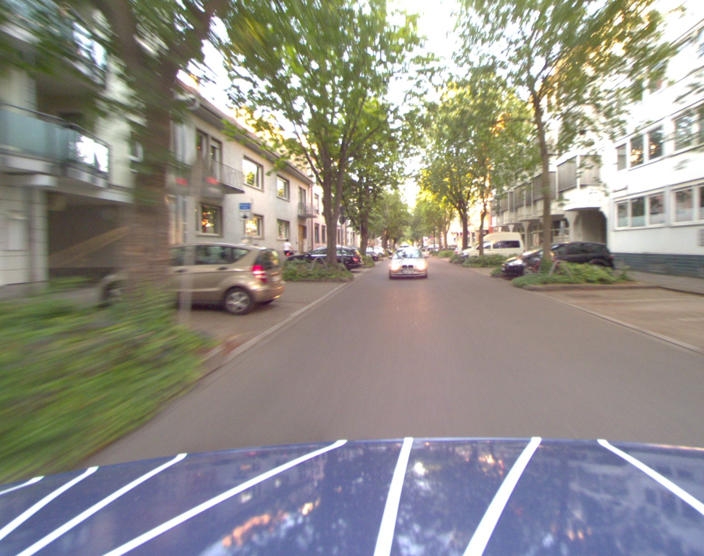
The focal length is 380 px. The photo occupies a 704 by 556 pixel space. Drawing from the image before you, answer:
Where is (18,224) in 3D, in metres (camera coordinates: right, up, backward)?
(-7.48, 1.28, -9.90)

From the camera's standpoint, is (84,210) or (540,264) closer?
(540,264)

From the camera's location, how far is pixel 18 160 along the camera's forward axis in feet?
30.5

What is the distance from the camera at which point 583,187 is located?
745 inches

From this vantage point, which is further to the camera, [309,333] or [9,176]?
[9,176]

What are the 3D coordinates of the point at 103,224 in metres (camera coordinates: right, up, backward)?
(-9.27, 2.12, -16.05)

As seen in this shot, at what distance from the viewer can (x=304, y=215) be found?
108 feet

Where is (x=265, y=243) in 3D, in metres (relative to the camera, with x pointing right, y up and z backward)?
(-5.28, 2.29, -25.53)

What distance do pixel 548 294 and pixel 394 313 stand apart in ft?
19.7

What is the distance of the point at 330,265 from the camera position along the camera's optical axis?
55.7 feet

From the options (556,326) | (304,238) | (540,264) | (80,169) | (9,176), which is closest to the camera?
(556,326)

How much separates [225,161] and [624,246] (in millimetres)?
20350

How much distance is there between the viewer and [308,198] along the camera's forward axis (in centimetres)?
3586

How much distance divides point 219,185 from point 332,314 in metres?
10.6

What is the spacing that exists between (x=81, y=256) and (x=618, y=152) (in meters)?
24.4

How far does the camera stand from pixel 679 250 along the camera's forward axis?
12971 mm

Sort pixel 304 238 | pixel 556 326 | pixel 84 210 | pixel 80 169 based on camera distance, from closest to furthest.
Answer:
pixel 556 326 → pixel 80 169 → pixel 84 210 → pixel 304 238

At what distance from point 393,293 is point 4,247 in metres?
9.77

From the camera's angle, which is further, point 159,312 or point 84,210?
point 84,210

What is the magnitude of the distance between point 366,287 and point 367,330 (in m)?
7.58

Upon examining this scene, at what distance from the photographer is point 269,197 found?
26036 millimetres

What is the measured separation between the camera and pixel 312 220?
36752 millimetres

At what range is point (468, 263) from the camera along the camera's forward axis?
81.0 feet
